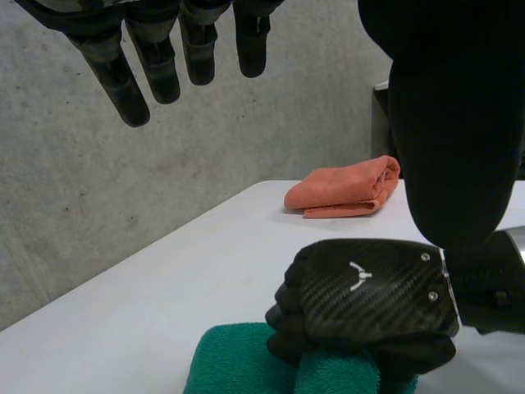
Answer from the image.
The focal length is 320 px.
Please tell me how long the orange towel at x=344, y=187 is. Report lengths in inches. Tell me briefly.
The longest visible dimension of the orange towel at x=344, y=187 is 9.9 inches.
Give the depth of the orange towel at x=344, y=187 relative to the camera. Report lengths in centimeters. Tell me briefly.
The camera is separated from the orange towel at x=344, y=187 by 61.8 centimeters.
